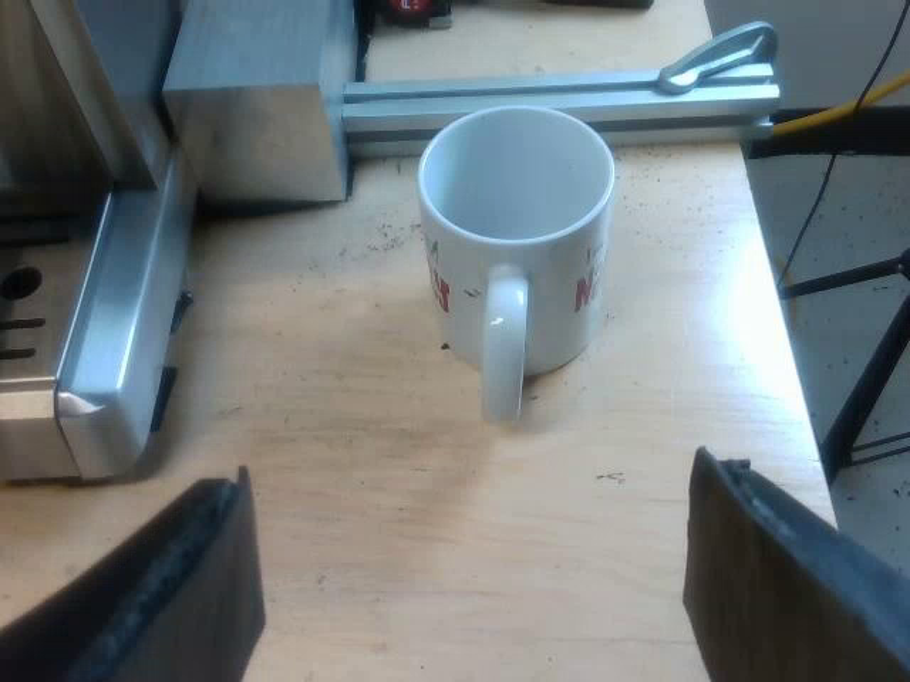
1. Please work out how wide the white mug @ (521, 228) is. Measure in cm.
7.4 cm
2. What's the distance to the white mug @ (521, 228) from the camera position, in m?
0.427 m
